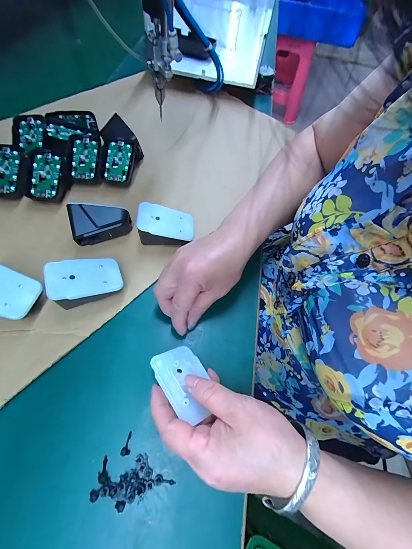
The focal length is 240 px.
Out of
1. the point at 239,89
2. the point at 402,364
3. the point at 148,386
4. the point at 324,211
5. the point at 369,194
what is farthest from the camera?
the point at 239,89

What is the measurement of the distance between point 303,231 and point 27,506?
32.4 cm

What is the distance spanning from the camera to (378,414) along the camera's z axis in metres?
0.175

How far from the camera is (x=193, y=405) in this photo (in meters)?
0.206

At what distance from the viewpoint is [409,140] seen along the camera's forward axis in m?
0.165

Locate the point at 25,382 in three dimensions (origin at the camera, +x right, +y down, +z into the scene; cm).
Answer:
(-16.6, 10.0, 22.2)

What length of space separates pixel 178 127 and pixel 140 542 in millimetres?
537

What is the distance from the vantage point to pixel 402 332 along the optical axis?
16.2 cm

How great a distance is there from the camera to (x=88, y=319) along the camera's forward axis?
0.258 m

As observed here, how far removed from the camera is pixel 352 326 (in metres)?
0.182

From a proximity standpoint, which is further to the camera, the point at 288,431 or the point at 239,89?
the point at 239,89

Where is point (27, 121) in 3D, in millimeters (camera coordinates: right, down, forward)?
(-258, -222, 349)

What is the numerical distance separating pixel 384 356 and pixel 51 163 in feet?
1.367

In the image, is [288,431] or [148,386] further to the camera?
[148,386]

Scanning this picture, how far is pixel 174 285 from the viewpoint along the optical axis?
0.240 metres

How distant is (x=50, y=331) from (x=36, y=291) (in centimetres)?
4.3

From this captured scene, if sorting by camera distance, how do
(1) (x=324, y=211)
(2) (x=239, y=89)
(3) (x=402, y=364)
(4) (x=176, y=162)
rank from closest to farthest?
(3) (x=402, y=364)
(1) (x=324, y=211)
(4) (x=176, y=162)
(2) (x=239, y=89)

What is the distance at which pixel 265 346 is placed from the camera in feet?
0.999

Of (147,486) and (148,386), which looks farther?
(148,386)

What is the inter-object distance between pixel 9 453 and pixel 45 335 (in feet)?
0.321

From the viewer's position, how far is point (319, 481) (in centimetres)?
15.9

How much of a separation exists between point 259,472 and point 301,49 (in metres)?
1.884

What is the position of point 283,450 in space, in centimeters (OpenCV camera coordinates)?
(5.2, 11.8, 16.2)
